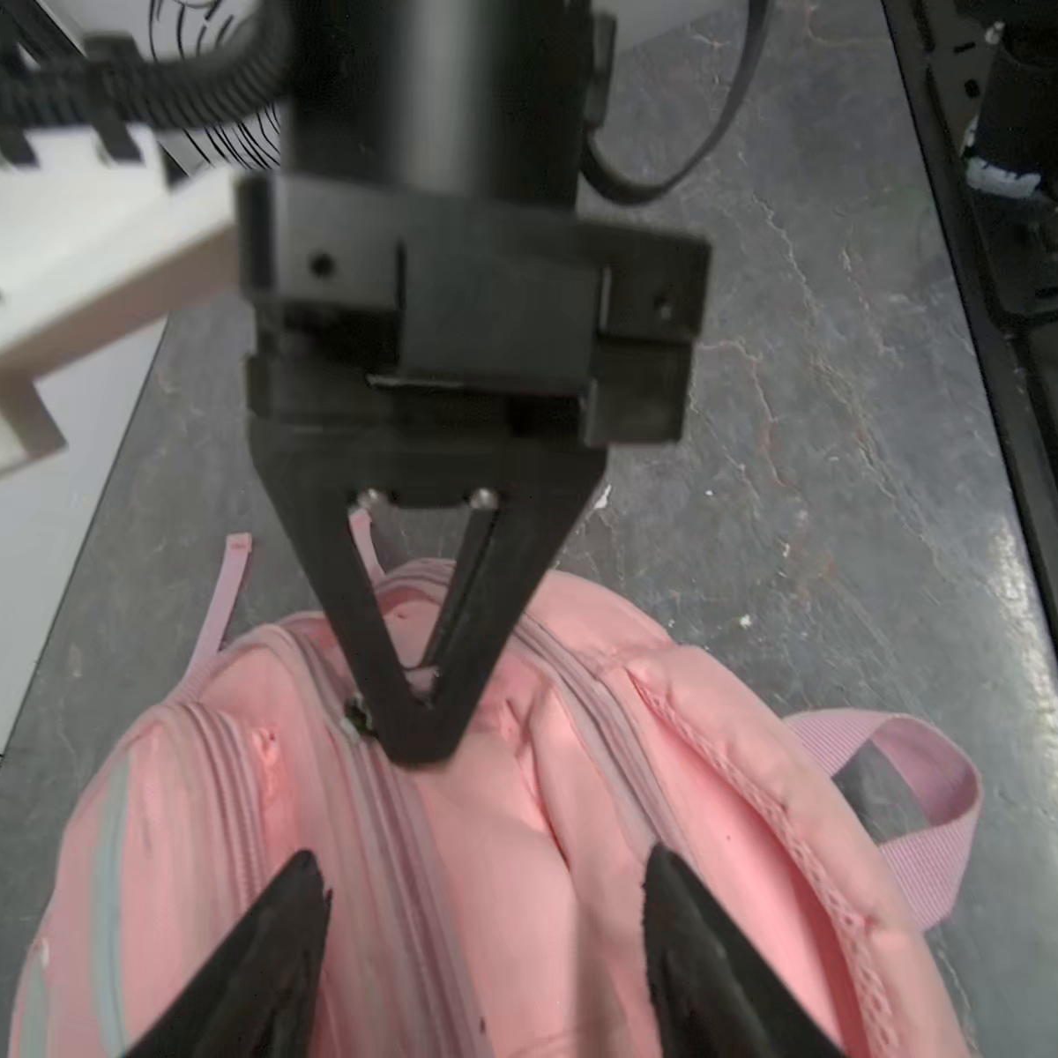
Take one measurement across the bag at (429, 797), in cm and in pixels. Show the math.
Actual span ≈ 29.1 cm
Endpoints: (82, 797), (979, 797)
Apparent span = 979 - 82 = 897 px
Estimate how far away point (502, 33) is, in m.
0.088
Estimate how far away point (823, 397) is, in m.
0.321
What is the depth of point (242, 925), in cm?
7.4
